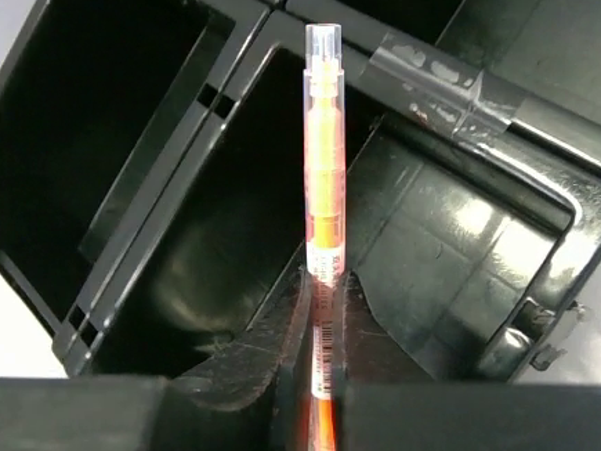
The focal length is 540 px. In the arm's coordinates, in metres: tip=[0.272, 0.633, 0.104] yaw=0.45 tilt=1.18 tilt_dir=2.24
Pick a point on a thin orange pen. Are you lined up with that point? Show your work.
Thin orange pen: at (325, 85)
Going straight down, the gripper lands at: (420, 306)
Offset right in the picture ≈ 0.019 m, after correcting for the viewing angle (in raw pixels, the point is left of the landing spot)
Offset up in the picture ≈ 0.040 m
Picture right, in the arm's axes = (cos(yaw), sin(yaw)) = (cos(0.45), sin(0.45)) = (0.900, 0.435)
Picture up, in the arm's axes = (-sin(yaw), cos(yaw)) = (-0.435, 0.900)
Move = offset right · picture right + offset up · picture up = 0.019 · (0.900, 0.435) + 0.040 · (-0.435, 0.900) = (0.000, 0.044) m
New position = tip + move = (0.272, 0.633) + (0.000, 0.044) = (0.272, 0.677) m
Length of the move = √(0.000² + 0.044²) = 0.044 m
Lined up (within 0.02 m)? 0.044 ≥ 0.02, so no
